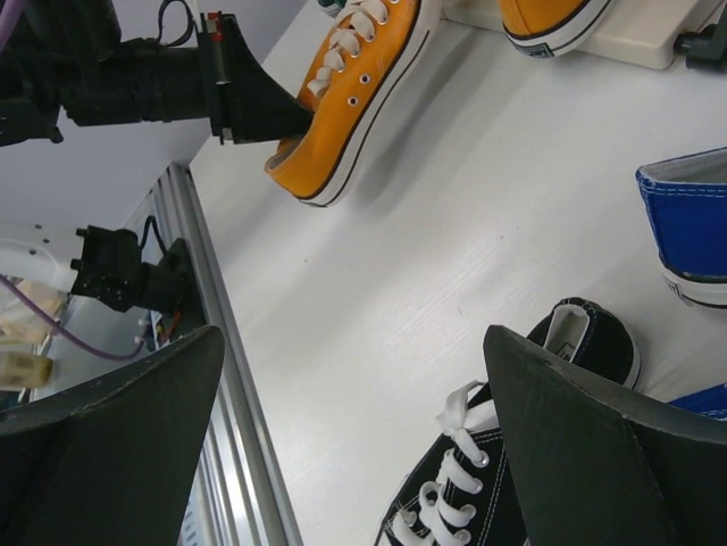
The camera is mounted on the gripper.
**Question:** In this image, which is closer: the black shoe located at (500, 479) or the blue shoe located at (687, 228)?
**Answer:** The blue shoe, by the look of it.

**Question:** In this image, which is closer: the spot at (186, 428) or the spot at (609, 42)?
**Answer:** The spot at (186, 428), by the look of it.

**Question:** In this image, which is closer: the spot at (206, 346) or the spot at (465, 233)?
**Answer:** The spot at (206, 346), by the look of it.

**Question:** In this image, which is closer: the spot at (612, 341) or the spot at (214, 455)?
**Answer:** The spot at (612, 341), by the look of it.

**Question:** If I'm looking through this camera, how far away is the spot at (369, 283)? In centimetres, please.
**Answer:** Estimated at 42.4 cm.

